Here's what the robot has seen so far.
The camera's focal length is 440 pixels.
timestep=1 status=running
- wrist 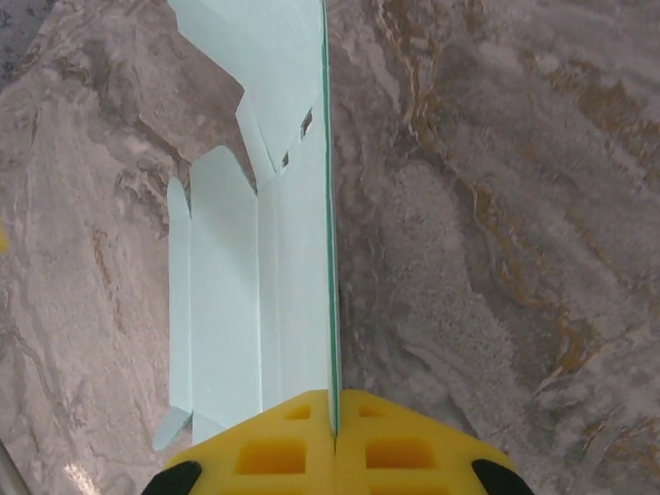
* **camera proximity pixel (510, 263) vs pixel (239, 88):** pixel (510, 263)
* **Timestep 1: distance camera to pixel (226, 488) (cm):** 5.9
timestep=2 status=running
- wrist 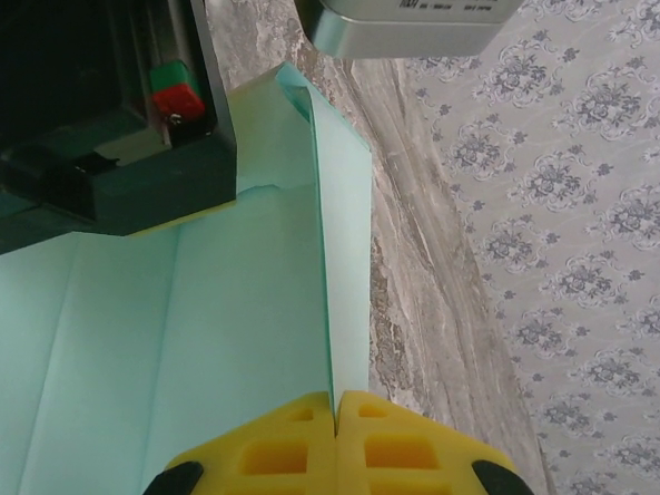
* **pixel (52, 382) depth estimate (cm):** 14.2
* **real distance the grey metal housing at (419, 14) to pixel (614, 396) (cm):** 57.3
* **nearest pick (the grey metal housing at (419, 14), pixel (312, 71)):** grey metal housing at (419, 14)
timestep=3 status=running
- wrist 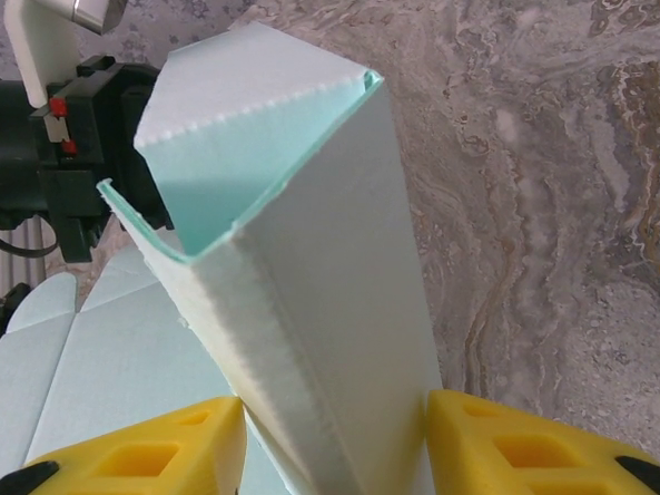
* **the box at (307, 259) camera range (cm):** 5.4
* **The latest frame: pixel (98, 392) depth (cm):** 18.9
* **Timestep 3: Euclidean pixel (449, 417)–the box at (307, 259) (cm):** 4.4
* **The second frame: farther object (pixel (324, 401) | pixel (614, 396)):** pixel (614, 396)
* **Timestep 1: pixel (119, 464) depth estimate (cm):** 35.2
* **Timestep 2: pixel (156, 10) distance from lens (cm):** 6.3
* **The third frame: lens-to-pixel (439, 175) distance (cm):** 32.3
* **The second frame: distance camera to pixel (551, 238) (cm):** 47.7
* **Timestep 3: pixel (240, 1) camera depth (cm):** 64.5
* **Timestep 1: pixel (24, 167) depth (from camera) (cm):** 51.4
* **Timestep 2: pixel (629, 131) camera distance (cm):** 40.8
